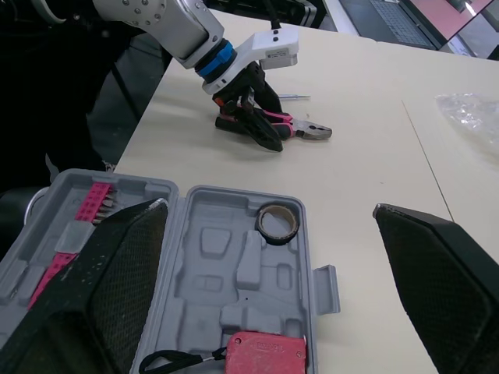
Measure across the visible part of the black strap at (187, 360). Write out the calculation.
Actual size ≈ 5.8 cm
Opposite edges: (141, 362), (222, 359)
Size in the image = √((222 - 141)² + (362 - 359)²) = 81 px
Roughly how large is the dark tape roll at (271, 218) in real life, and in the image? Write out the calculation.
Actual size ≈ 4.3 cm
Opposite edges: (260, 207), (291, 238)
Size in the image = √((291 - 260)² + (238 - 207)²) = 44 px
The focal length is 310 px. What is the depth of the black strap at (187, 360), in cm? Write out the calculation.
Depth = focal length · actual size / size in the image = 310 · 5.8 / 81 = 22.2 cm
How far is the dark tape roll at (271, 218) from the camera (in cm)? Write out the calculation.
Depth = focal length · actual size / size in the image = 310 · 4.3 / 44 = 30.3 cm
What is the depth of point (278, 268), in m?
0.271
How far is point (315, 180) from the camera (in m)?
0.358
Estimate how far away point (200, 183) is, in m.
0.334
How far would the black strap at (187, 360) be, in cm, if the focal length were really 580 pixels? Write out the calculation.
Depth = focal length · actual size / size in the image = 580 · 5.8 / 81 = 41.5 cm
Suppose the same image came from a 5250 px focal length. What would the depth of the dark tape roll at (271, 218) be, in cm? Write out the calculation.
Depth = focal length · actual size / size in the image = 5250 · 4.3 / 44 = 513.1 cm
